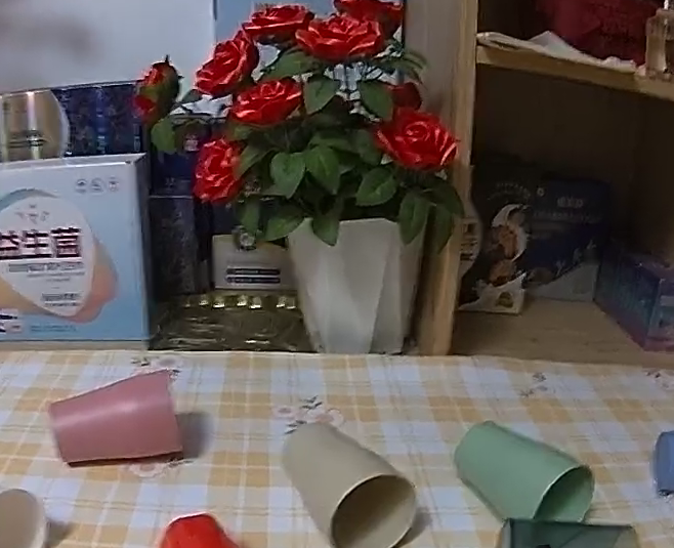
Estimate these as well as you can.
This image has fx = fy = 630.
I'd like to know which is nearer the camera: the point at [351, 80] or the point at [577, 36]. the point at [351, 80]
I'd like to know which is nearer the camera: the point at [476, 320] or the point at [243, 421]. the point at [243, 421]
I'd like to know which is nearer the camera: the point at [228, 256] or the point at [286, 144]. the point at [286, 144]
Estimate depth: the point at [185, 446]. approximately 0.534 m
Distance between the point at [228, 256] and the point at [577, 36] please approximately 0.617 m
